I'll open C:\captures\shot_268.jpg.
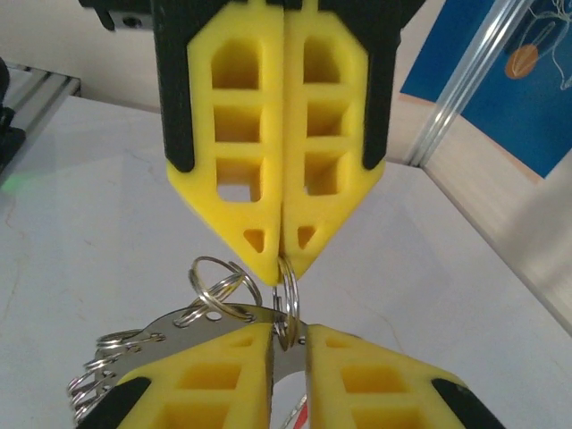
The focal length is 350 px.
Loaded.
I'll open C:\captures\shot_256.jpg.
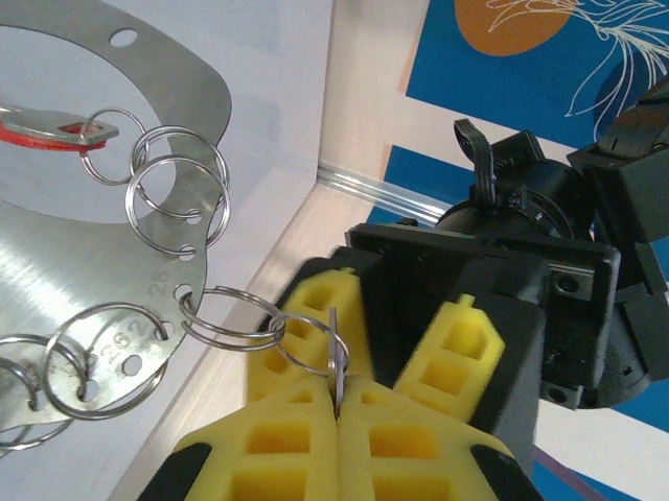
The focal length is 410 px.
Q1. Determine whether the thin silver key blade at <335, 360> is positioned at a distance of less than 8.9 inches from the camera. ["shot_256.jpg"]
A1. Yes

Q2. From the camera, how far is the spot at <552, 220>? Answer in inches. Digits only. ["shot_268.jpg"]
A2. 21.6

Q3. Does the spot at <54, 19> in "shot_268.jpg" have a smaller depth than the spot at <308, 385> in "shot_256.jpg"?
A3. No

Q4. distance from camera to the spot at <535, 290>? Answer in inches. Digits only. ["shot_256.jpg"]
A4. 4.5

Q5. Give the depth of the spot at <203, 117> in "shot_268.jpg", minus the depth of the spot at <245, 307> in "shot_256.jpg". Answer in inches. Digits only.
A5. -25.3

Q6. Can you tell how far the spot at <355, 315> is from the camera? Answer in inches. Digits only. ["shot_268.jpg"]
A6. 15.0

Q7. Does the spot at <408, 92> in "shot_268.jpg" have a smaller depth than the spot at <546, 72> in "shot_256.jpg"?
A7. No

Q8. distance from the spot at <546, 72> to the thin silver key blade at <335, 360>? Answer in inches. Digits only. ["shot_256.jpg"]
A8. 26.6

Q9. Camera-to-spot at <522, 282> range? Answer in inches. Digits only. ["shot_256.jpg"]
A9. 4.4

